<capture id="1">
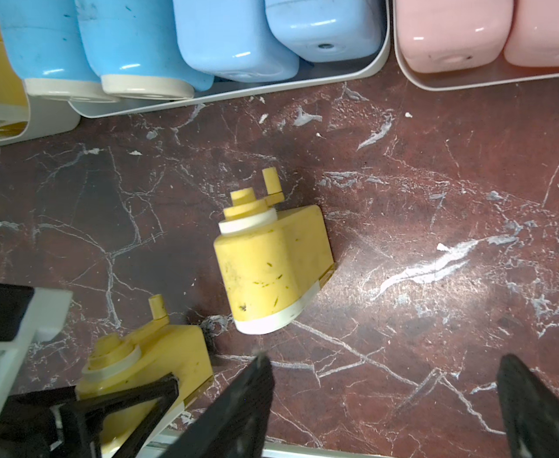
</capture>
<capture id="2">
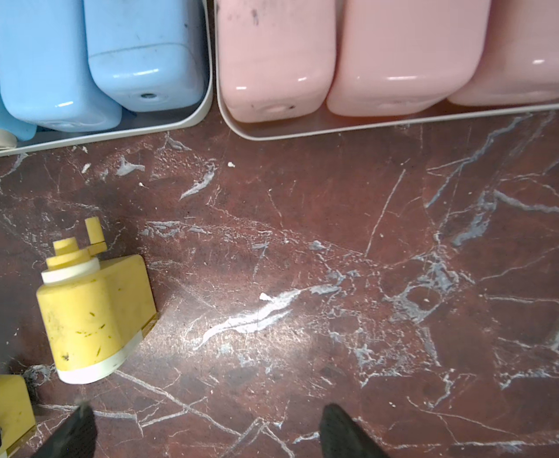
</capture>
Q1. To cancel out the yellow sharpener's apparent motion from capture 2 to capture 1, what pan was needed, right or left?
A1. right

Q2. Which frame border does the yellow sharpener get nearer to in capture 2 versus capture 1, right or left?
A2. left

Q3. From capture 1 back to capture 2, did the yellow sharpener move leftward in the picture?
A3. yes

